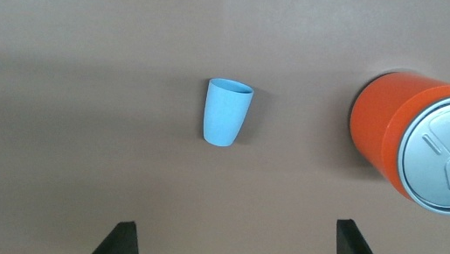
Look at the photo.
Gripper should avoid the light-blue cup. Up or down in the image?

Down

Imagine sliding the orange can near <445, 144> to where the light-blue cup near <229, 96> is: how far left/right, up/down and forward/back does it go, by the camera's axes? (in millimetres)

Left: 296 mm, up: 64 mm and forward: 115 mm

